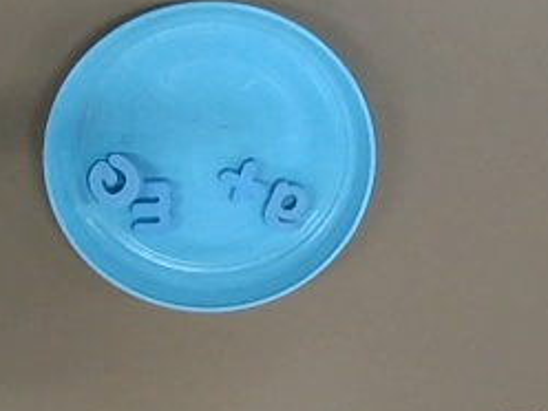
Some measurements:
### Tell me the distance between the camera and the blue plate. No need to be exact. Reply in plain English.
Close to 528 millimetres.

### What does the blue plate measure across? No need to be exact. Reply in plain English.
Something like 195 millimetres.

